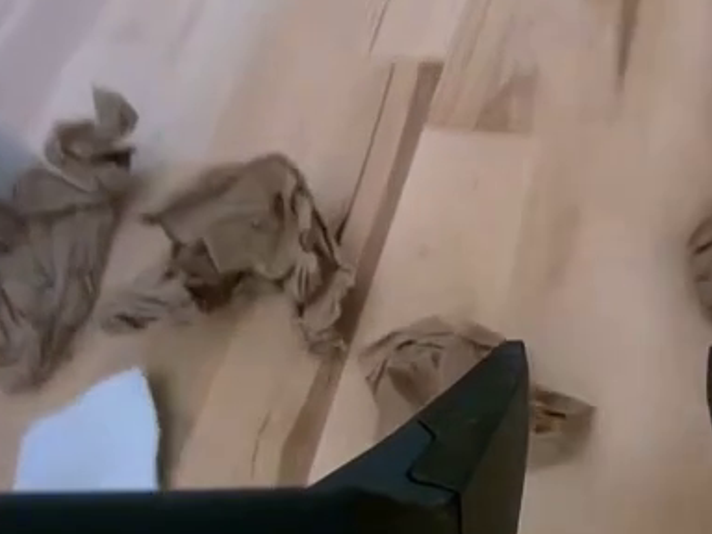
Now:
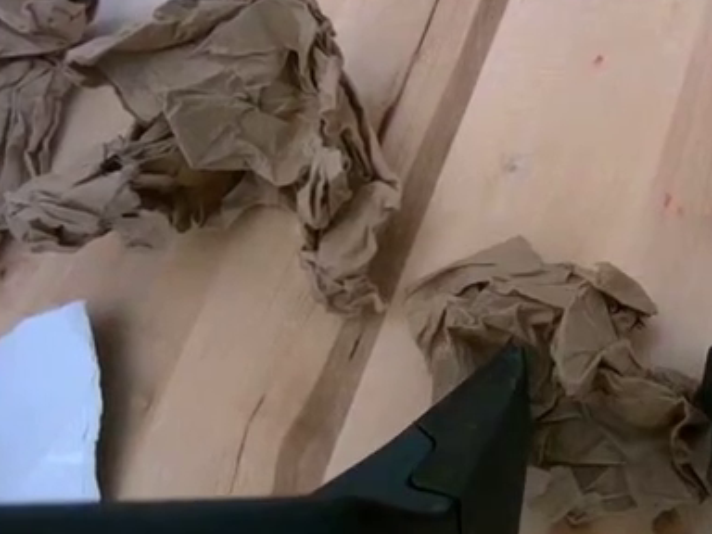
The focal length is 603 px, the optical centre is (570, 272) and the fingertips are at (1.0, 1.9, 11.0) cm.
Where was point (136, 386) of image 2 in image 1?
[178, 419]
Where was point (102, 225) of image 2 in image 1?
[170, 312]
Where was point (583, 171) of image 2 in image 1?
[470, 252]
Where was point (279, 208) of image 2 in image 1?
[271, 293]
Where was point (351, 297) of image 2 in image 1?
[326, 344]
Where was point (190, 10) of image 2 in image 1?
[215, 177]
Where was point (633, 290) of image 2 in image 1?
[490, 336]
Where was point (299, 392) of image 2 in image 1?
[291, 413]
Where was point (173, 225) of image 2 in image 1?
[202, 309]
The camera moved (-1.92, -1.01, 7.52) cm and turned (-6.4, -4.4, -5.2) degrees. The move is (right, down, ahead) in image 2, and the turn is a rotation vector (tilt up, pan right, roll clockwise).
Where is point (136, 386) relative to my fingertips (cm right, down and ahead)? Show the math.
Match in image 1: (178, 419)
Lens distortion: small
With the camera's turn undone = (178, 419) rotated by (6.4, 4.4, 5.2) degrees = (239, 313)
Parallax in x = 239 - 136 = 103 px
Pixels from centre = 239 - 570 = -331 px
Depth = (focal length * move right - pixels from centre * move ahead) / parallax = (603 * (-1.92) - (-331) * 7.52) / 103 = (-1157.76 - (-2489.12)) / 103 = 1331.36 / 103 = 12.9 cm
Right of the camera = (x - centre x) * depth / focal length = (136 - 570) * 12.9 / 603 = -9.3 cm
Down from the camera = (y - centre y) * depth / focal length = (386 - 272) * 12.9 / 603 = 2.4 cm
Offset = (right, down, depth) - fingertips = (-9.3, 2.4, 12.9) - (1.0, 1.9, 11.0) = (-10.3, 0.5, 1.9) cm
Between the fingers? no
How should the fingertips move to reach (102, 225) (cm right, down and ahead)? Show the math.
Match in image 1: (170, 312)
Lens distortion: small
With the camera's turn undone = (170, 312) rotated by (6.4, 4.4, 5.2) degrees = (234, 212)
Parallax in x = 234 - 102 = 132 px
Pixels from centre = 234 - 570 = -336 px
Depth = (focal length * move right - pixels from centre * move ahead) / parallax = (603 * (-1.92) - (-336) * 7.52) / 132 = (-1157.76 - (-2526.72)) / 132 = 1368.96 / 132 = 10.4 cm
Right of the camera = (x - centre x) * depth / focal length = (102 - 570) * 10.4 / 603 = -8.1 cm
Down from the camera = (y - centre y) * depth / focal length = (225 - 272) * 10.4 / 603 = -0.8 cm
Offset = (right, down, depth) - fingertips = (-8.1, -0.8, 10.4) - (1.0, 1.9, 11.0) = (-9.1, -2.7, -0.6) cm
Between the fingers? no
